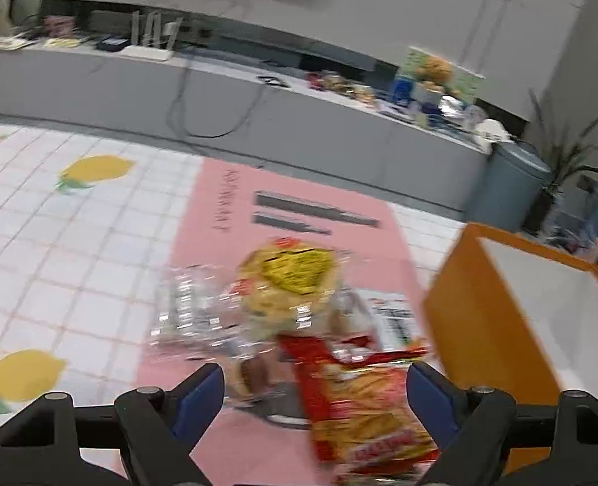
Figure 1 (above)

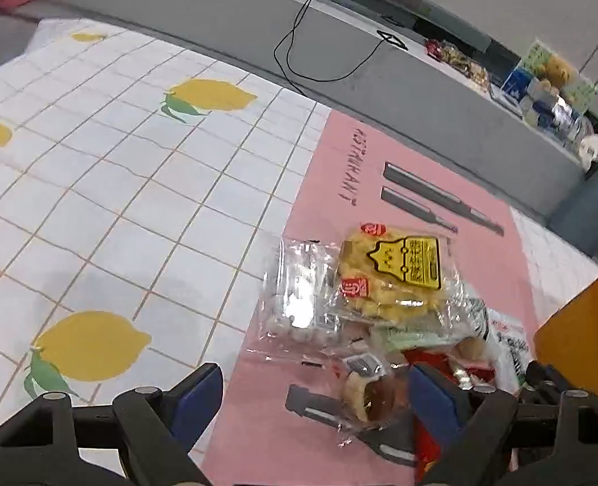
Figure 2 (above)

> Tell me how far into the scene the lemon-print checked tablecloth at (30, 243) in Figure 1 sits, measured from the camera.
Close to 36 centimetres.
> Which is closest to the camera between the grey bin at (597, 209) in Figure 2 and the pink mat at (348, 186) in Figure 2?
It's the pink mat.
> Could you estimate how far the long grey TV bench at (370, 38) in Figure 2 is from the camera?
About 132 centimetres.
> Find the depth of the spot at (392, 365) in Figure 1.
Maybe 27 centimetres.
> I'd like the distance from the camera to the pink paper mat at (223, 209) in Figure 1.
The pink paper mat at (223, 209) in Figure 1 sits about 51 centimetres away.
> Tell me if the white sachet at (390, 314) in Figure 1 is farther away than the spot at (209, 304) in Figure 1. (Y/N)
Y
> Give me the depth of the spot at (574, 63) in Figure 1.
That's 163 centimetres.
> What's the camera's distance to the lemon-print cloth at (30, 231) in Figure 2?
I'd say 26 centimetres.
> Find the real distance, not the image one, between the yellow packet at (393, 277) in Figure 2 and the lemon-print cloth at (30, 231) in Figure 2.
26 centimetres
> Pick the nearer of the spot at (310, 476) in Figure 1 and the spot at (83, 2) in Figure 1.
Closer: the spot at (310, 476) in Figure 1
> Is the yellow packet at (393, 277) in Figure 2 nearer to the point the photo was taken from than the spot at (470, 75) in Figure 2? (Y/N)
Y
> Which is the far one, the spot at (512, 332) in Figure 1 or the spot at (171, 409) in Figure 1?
The spot at (512, 332) in Figure 1 is the farther one.
